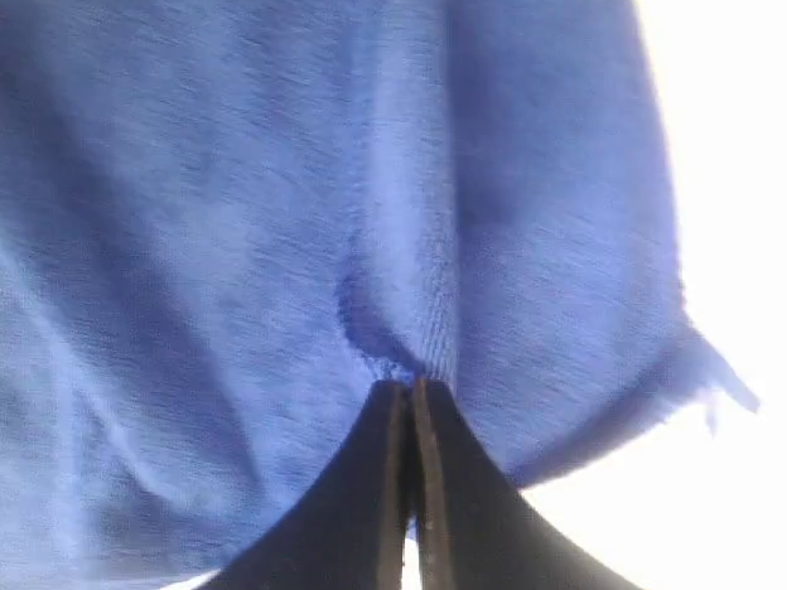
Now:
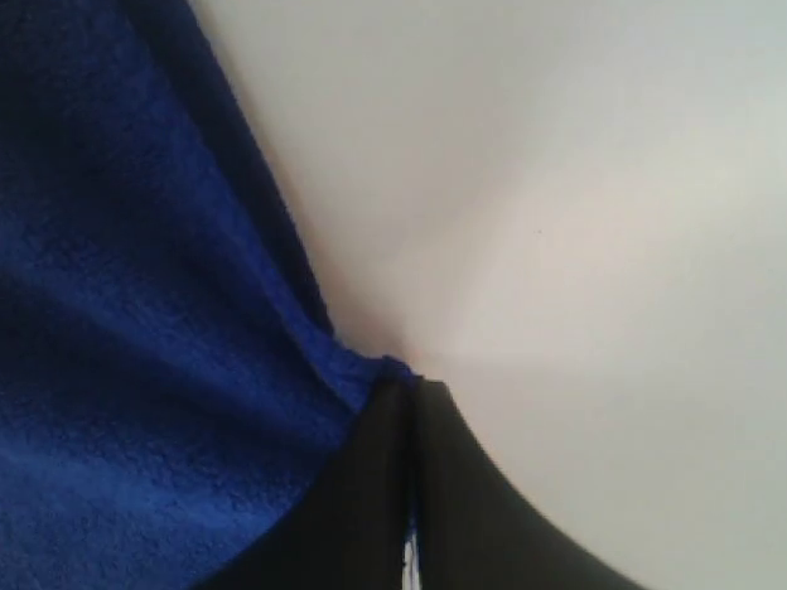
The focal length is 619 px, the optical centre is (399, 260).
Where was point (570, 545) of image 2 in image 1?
on the gripper
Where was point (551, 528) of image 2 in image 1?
on the gripper
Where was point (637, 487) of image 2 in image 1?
out of view
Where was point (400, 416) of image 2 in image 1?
on the gripper
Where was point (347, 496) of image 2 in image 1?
on the gripper
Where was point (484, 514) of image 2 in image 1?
on the gripper
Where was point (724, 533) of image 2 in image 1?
out of view
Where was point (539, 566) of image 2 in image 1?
on the gripper
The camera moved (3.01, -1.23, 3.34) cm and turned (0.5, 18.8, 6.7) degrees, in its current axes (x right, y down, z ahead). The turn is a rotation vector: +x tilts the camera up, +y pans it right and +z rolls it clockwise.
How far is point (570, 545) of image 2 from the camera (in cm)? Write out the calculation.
In image 1: it moves with the camera, so can't triangulate
Depth ≈ 6.8 cm
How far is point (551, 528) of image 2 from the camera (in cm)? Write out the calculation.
In image 1: it moves with the camera, so can't triangulate
Depth ≈ 7.2 cm
